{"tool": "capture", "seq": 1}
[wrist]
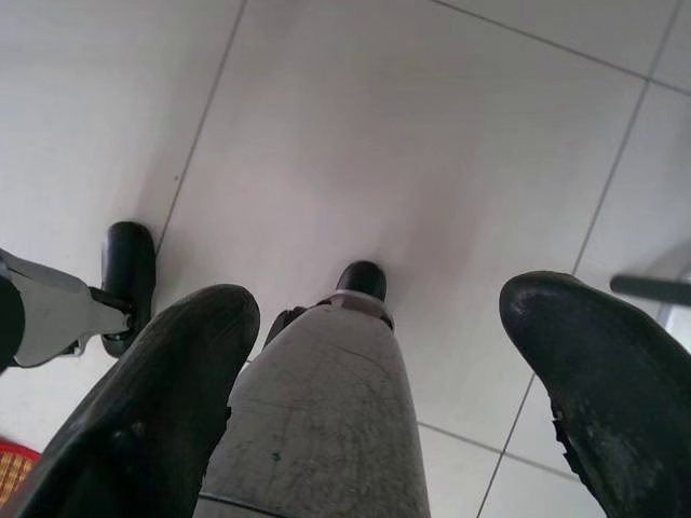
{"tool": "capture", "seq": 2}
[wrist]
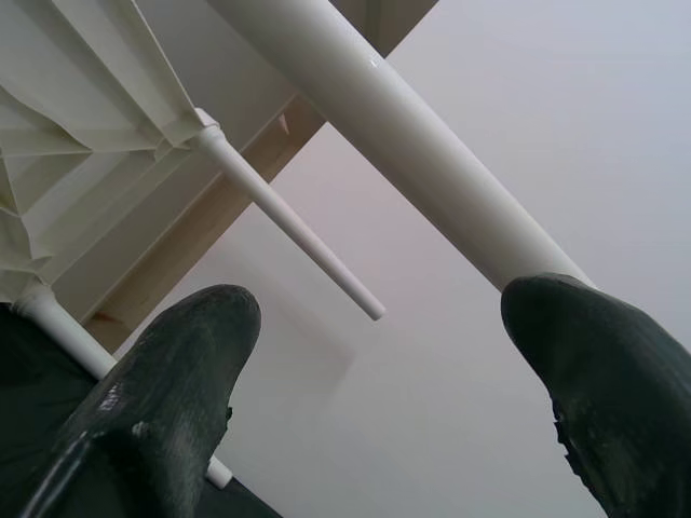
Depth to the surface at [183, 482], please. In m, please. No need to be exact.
0.06 m.
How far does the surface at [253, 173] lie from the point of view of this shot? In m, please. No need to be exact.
0.46 m.
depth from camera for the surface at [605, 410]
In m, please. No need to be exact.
0.07 m.
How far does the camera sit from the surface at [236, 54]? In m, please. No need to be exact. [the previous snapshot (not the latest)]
0.63 m.
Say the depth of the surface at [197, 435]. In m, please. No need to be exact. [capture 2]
0.07 m.
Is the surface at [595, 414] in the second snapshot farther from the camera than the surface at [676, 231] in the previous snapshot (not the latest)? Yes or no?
No.
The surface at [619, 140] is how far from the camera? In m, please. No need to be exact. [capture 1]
0.61 m.
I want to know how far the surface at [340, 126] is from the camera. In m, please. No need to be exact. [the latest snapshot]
0.17 m.
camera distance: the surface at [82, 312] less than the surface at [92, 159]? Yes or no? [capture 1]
Yes.
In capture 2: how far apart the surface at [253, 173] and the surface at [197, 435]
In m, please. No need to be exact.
0.41 m.
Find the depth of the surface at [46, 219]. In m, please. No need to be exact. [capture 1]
0.64 m.
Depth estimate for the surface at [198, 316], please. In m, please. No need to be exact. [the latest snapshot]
0.08 m.
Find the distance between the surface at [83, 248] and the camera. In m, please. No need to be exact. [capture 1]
0.64 m.
